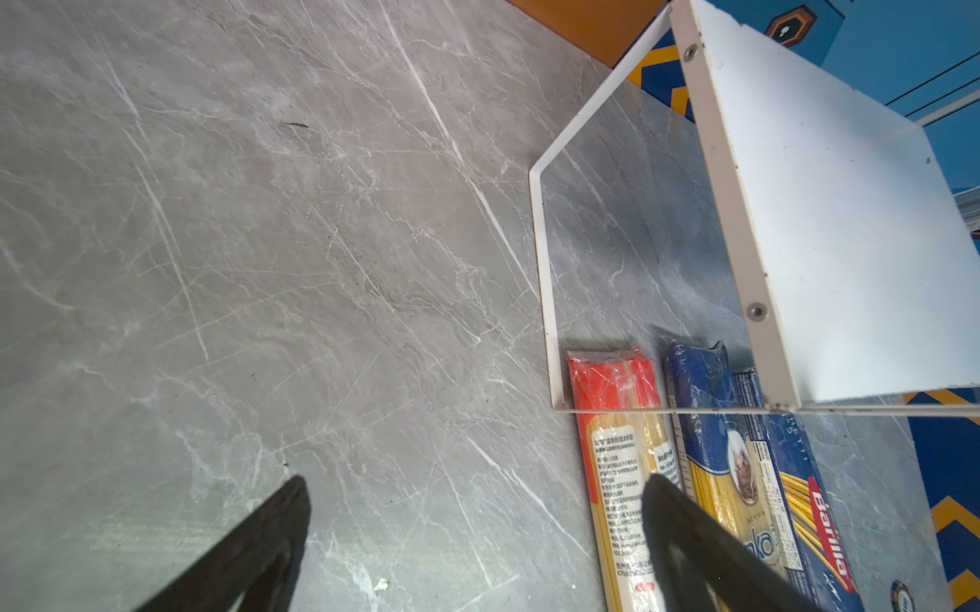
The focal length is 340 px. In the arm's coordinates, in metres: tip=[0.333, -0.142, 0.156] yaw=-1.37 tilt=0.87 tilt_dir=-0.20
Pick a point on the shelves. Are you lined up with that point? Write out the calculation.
Shelves: at (848, 238)
Where the gripper would land if lowered vertically: (386, 452)
Offset right in the image ~ 0.202 m
Offset up in the image ~ 0.104 m
Image right, in the arm's axes = (cos(yaw), sin(yaw)) = (cos(-1.37), sin(-1.37)) = (0.199, -0.980)
Image up, in the arm's axes = (-sin(yaw), cos(yaw)) = (0.980, 0.199)
Move = offset right * image right + offset up * image up = 0.202 * (0.199, -0.980) + 0.104 * (0.980, 0.199) = (0.142, -0.177) m
Target = tip + move = (0.333, -0.142) + (0.142, -0.177) = (0.475, -0.319) m
Length of the move = sqrt(0.142**2 + (-0.177)**2) = 0.227 m
Lined up (within 0.02 m)? 0.227 >= 0.02, so no
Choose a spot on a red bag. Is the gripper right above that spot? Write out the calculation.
Red bag: at (621, 451)
Where the gripper would land if lowered vertically: (386, 452)
Offset right in the image ~ 0.165 m
Offset up in the image ~ -0.003 m
Image right, in the arm's axes = (cos(yaw), sin(yaw)) = (cos(-1.37), sin(-1.37)) = (0.199, -0.980)
Image up, in the arm's axes = (-sin(yaw), cos(yaw)) = (0.980, 0.199)
Move = offset right * image right + offset up * image up = 0.165 * (0.199, -0.980) + (-0.003) * (0.980, 0.199) = (0.030, -0.162) m
Target = tip + move = (0.333, -0.142) + (0.030, -0.162) = (0.363, -0.304) m
Length of the move = sqrt(0.030**2 + (-0.162)**2) = 0.165 m
Lined up (within 0.02 m)? 0.165 >= 0.02, so no
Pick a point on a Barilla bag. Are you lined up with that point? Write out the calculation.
Barilla bag: at (816, 519)
Where the gripper would land if lowered vertically: (386, 452)
Offset right in the image ~ 0.370 m
Offset up in the image ~ -0.061 m
Image right, in the arm's axes = (cos(yaw), sin(yaw)) = (cos(-1.37), sin(-1.37)) = (0.199, -0.980)
Image up, in the arm's axes = (-sin(yaw), cos(yaw)) = (0.980, 0.199)
Move = offset right * image right + offset up * image up = 0.370 * (0.199, -0.980) + (-0.061) * (0.980, 0.199) = (0.014, -0.375) m
Target = tip + move = (0.333, -0.142) + (0.014, -0.375) = (0.347, -0.517) m
Length of the move = sqrt(0.014**2 + (-0.375)**2) = 0.375 m
Lined up (within 0.02 m)? 0.375 >= 0.02, so no
